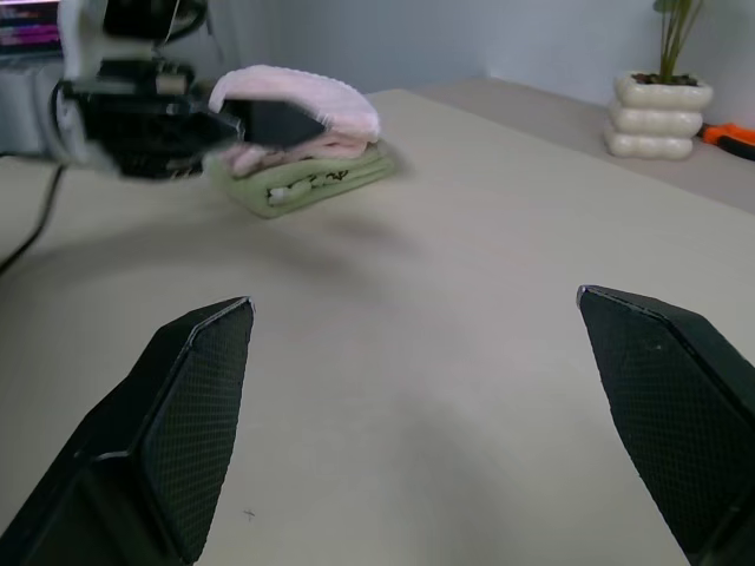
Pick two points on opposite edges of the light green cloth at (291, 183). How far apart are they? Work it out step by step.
Actual span ≈ 16.2 cm
Edge pixels: (222, 189), (382, 177)
Apparent span = sqrt((382 - 222)^2 + (189 - 177)^2) = 160 px
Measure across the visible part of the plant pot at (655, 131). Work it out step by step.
Actual span ≈ 7.8 cm
Edge pixels: (652, 158), (662, 85)
Apparent span = sqrt((662 - 652)^2 + (158 - 85)^2) = 74 px
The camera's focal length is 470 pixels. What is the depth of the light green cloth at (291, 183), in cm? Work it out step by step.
Depth = focal length * actual span / apparent span = 470 * 16.2 / 160 = 47.6 cm
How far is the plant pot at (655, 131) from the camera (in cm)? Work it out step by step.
Depth = focal length * actual span / apparent span = 470 * 7.8 / 74 = 49.5 cm
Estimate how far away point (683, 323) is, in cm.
7.2
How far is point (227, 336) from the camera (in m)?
0.085
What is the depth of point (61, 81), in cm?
22.8
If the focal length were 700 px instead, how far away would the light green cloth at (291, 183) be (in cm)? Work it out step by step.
Depth = focal length * actual span / apparent span = 700 * 16.2 / 160 = 70.9 cm
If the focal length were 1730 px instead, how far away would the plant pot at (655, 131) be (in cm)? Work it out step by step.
Depth = focal length * actual span / apparent span = 1730 * 7.8 / 74 = 182.4 cm
